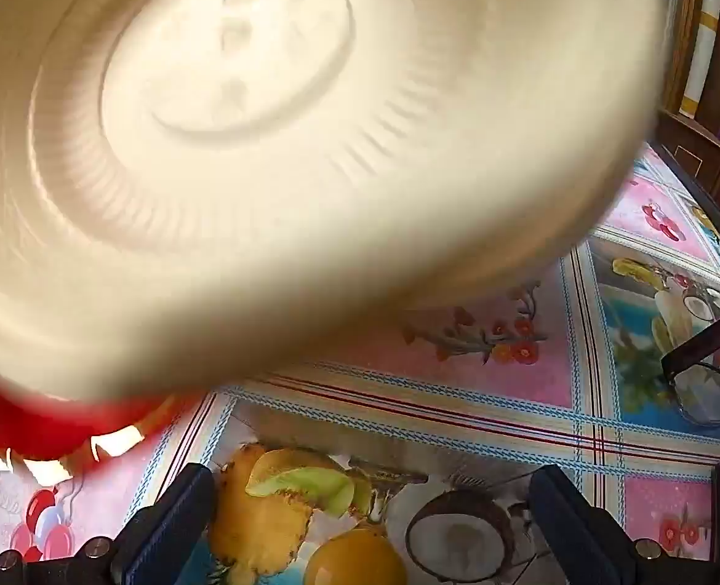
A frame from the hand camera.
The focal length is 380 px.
The camera sees point column 450, row 510 at a depth of 100 millimeters.
When point column 493, row 561 and point column 350, row 358 are compared by distance to the camera, the closer is point column 493, row 561.
Point column 174, row 453 is at a depth of 116 millimeters.
Of point column 665, row 525 and point column 154, row 534, the one with the larger depth is point column 665, row 525.
